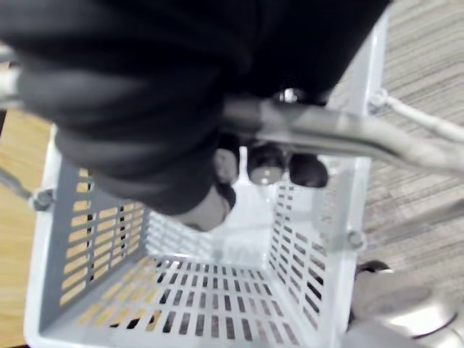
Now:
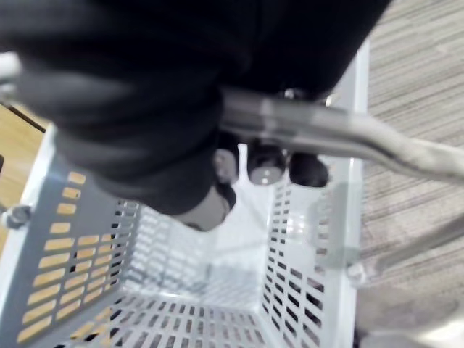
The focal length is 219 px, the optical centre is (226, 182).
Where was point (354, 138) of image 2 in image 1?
on the gripper
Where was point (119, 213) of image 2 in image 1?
hidden
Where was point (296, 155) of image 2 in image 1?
on the gripper
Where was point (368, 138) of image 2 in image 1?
on the gripper
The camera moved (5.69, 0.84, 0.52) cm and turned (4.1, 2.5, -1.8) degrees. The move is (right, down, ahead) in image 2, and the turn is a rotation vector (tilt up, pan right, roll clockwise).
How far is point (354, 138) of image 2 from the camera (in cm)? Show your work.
Same point in image 1: it moves with the camera, so can't triangulate
Depth ≈ 6.9 cm
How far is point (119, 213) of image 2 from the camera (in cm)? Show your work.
Same point in image 1: hidden, so can't triangulate
Depth ≈ 28.6 cm
